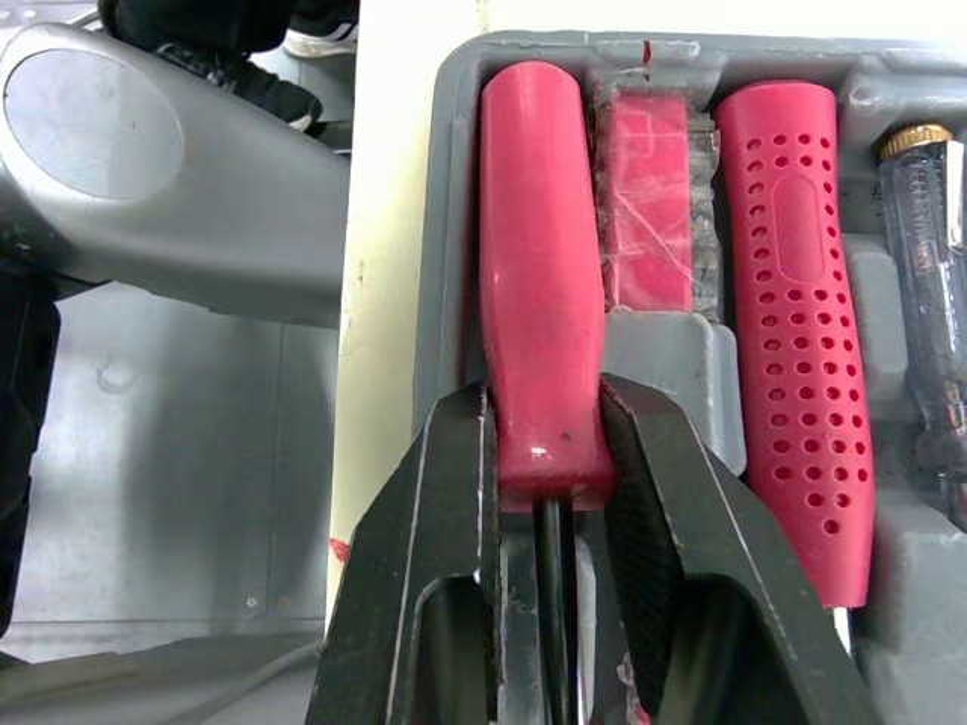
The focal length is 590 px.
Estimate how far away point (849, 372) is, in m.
0.10
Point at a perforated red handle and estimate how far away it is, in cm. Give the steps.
Location: (793, 302)
Edge pixels: (739, 351), (859, 341)
Size in pixels = √((859 − 739)² + (351 − 341)²) = 120 px
True size ≈ 2.1 cm
Distance = focal length × true size ÷ size in pixels = 590 × 2.1 ÷ 120 = 10.3 cm
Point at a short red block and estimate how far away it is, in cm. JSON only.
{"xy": [653, 168], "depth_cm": 11.3}
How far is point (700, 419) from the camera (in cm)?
10.2
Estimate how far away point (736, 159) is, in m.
0.12
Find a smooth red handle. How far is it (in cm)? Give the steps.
Location: (544, 289)
Edge pixels: (479, 289), (602, 282)
Size in pixels = √((602 − 479)² + (289 − 282)²) = 123 px
True size ≈ 2.0 cm
Distance = focal length × true size ÷ size in pixels = 590 × 2.0 ÷ 123 = 9.6 cm
